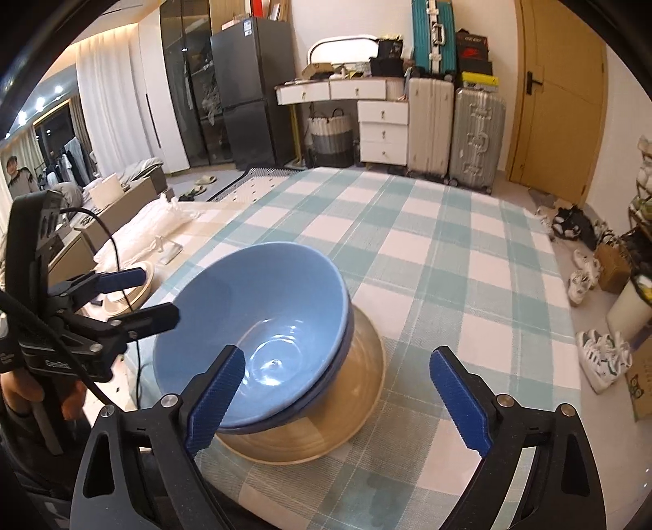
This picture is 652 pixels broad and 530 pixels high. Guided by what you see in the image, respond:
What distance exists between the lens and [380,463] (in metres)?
0.20

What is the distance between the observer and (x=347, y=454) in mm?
215

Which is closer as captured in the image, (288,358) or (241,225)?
(288,358)

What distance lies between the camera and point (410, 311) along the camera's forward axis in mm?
340

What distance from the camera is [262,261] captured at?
25.0cm

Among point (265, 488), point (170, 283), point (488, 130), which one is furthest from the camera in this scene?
point (488, 130)

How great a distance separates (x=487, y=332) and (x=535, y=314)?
0.350 ft

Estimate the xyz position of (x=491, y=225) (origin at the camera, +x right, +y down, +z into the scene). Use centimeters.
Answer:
(34.5, -12.4, 47.5)

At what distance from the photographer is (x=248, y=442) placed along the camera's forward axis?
0.20 meters

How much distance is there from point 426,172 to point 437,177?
3.99 inches

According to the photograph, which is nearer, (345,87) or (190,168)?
(345,87)

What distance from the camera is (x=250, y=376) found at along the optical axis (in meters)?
0.23

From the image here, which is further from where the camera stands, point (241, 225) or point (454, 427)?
point (241, 225)

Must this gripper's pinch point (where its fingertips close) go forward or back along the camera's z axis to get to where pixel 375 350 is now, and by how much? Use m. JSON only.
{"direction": "forward", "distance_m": 0.121}

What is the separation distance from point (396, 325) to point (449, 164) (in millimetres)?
1790

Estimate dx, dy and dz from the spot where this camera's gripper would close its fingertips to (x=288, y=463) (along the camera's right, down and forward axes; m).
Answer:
(-0.043, 0.118, 0.038)

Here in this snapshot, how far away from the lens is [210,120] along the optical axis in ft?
6.71

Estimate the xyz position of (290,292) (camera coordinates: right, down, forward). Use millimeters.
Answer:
(-48, 11, 251)

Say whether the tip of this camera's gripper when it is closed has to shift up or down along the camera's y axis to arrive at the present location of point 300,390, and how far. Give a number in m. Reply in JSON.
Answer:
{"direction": "down", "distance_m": 0.027}

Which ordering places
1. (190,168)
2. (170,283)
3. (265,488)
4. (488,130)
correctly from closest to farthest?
(265,488), (170,283), (488,130), (190,168)

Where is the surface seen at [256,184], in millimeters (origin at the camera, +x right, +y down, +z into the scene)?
(-673, -801, 1903)

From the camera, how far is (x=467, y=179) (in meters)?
1.59

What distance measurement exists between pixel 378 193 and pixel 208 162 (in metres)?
2.81

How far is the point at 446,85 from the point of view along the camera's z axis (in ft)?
3.83

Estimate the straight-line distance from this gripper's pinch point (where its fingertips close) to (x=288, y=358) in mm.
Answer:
127

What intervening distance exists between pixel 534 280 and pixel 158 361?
55.1 cm

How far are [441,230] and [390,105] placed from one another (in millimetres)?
1510
